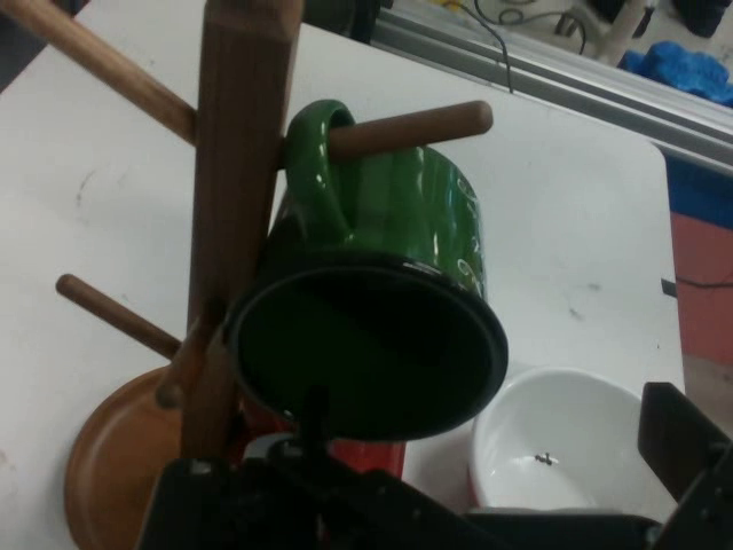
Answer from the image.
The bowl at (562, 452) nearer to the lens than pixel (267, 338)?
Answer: Nope
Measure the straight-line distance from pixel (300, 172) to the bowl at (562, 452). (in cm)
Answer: 35.6cm
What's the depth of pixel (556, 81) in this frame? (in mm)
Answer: 890mm
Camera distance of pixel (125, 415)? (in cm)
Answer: 41.8cm
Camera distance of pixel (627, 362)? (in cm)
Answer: 55.4cm
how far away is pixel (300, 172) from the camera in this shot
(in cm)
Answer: 19.4cm
